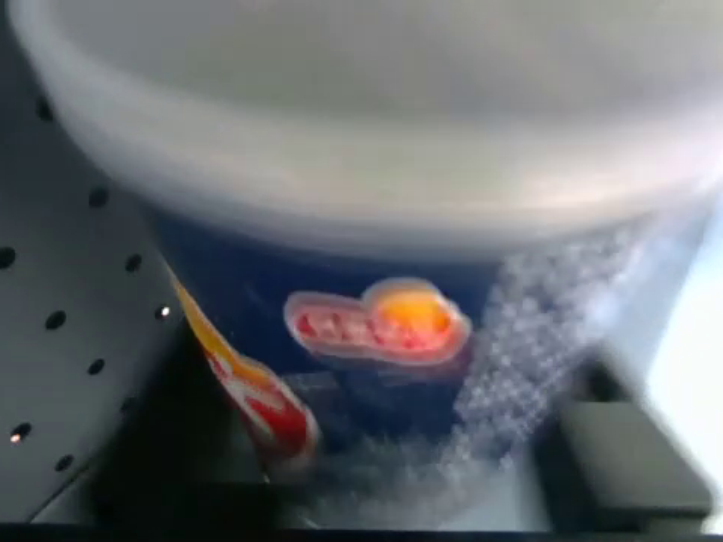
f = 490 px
Compare the point at (136,238) with the point at (65,484): which one is closer to the camera? the point at (136,238)
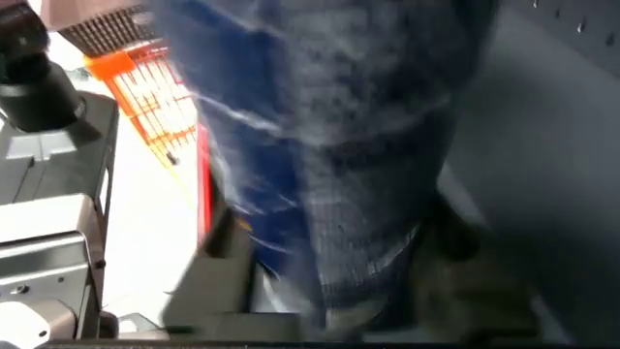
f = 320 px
Compare the point at (514,72) with the point at (561,119): which one is closer to the camera? the point at (561,119)
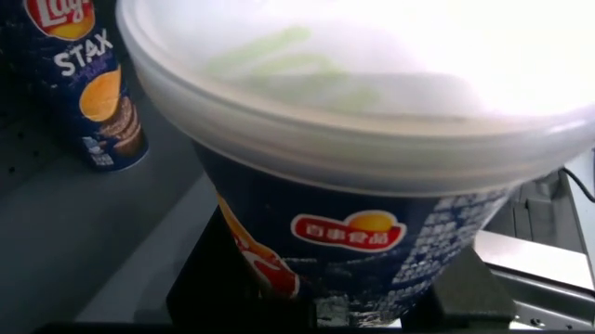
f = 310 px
Compare the point at (95,297) with the point at (529,297): which one is closer to the camera? the point at (95,297)
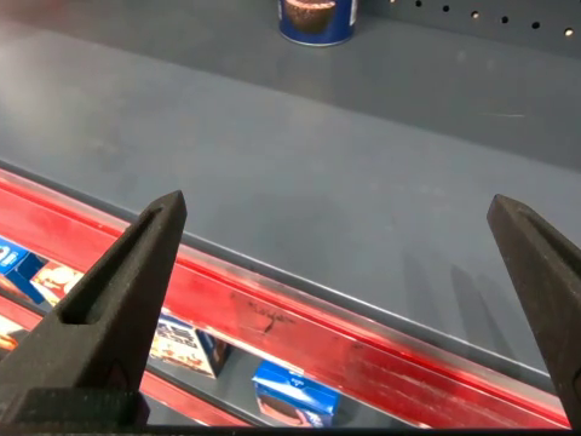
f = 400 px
Compare the point at (531,42) with the point at (372,273): which one is closer to the camera? the point at (372,273)
